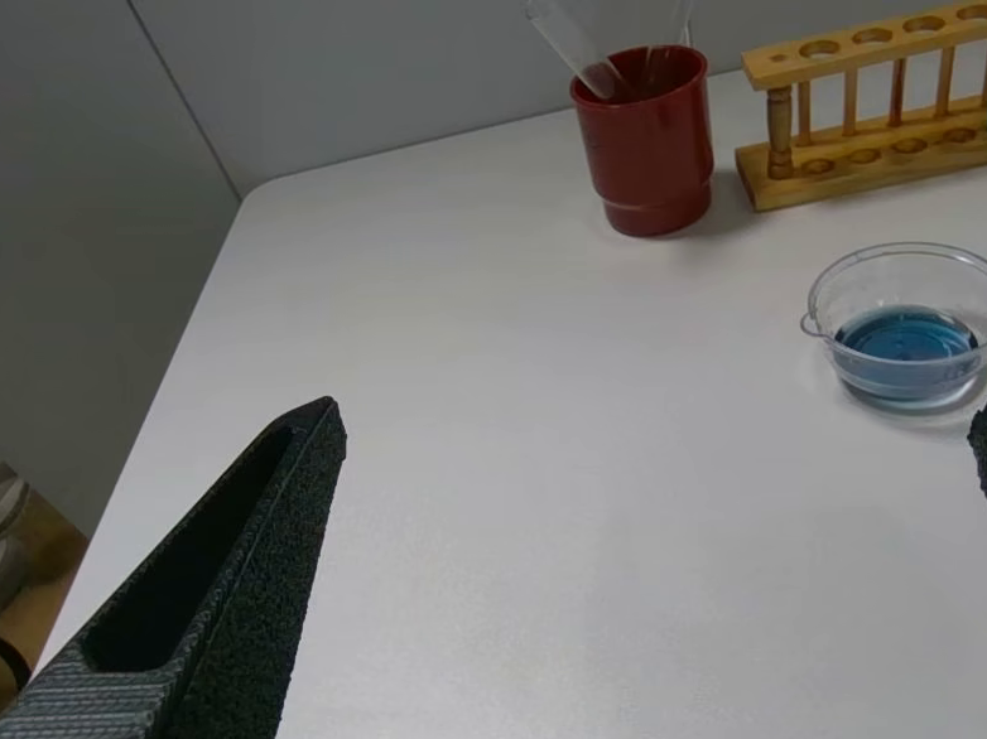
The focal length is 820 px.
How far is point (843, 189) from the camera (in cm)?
50.0
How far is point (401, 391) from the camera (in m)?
0.46
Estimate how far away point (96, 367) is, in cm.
84.7
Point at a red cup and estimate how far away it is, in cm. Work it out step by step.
Pixel: (646, 136)
Opposite edges: (587, 158), (708, 128)
Apparent span = sqrt((708 - 587)**2 + (158 - 128)**2) = 125 px
Real span ~ 7.4 cm
Depth = focal length * real span / apparent span = 820 * 7.4 / 125 = 48.5 cm
